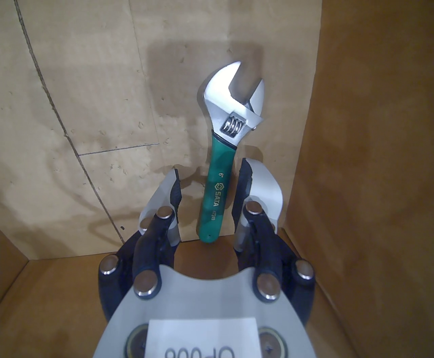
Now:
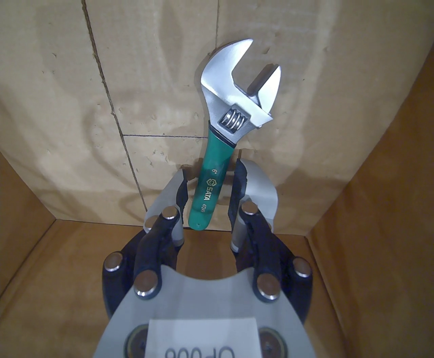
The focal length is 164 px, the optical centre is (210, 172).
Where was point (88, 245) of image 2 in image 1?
[62, 280]
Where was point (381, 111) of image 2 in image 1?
[300, 90]
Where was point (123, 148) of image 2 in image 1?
[81, 168]
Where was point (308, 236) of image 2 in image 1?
[284, 225]
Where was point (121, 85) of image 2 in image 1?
[69, 109]
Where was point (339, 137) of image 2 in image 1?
[273, 120]
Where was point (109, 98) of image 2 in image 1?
[60, 122]
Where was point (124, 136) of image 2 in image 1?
[80, 156]
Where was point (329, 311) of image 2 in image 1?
[319, 294]
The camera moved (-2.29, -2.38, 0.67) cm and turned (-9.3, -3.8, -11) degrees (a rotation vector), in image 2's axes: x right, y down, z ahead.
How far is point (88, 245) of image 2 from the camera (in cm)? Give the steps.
In image 1: (62, 280)
Lens distortion: too large to triangulate
Depth: about 16.2 cm
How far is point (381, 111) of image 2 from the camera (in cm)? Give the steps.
In image 1: (300, 90)
Lens distortion: too large to triangulate
Depth: about 9.0 cm
